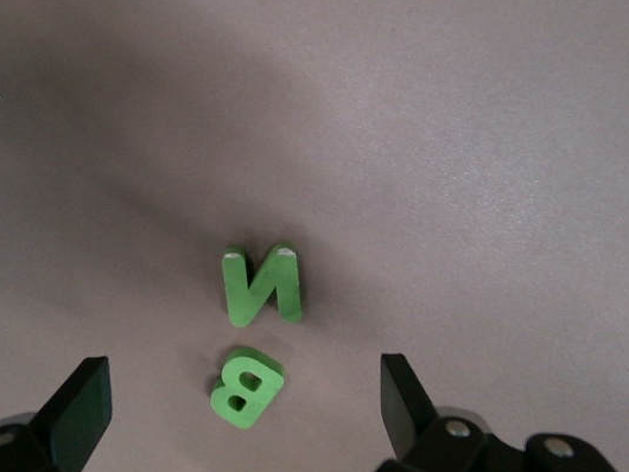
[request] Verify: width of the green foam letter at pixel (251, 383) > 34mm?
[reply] Nope.
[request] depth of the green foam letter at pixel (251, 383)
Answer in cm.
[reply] 19.6cm.
